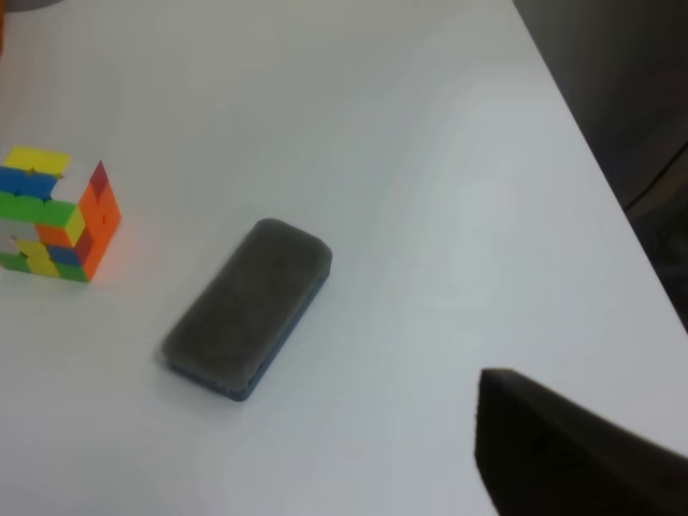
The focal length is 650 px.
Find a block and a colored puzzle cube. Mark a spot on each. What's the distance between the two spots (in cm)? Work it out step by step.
Block: pixel (44, 268), depth ≈ 38.5 cm
Colored puzzle cube: pixel (60, 217), depth ≈ 35.3 cm
Offset in the image plane ≈ 3.6 cm
Depth offset = 38.5 - 35.3 = 3.2 cm
Total distance = √(offset in the image plane² + depth offset²) = √(3.6² + 3.2²) = 4.8 cm
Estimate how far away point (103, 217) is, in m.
0.398
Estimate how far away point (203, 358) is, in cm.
35.1
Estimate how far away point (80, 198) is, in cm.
36.2
